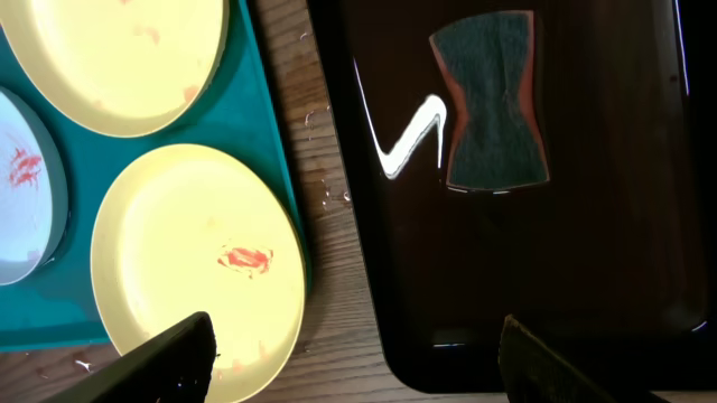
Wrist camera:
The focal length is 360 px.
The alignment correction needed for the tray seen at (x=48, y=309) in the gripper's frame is 298 mm to the left and 170 mm down.
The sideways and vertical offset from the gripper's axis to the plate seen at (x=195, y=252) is 123 mm to the left and 80 mm down.
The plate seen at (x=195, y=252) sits 219 mm from the gripper's fingertips.
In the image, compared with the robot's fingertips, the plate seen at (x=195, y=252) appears higher.
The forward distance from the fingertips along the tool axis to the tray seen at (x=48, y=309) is 199 mm.
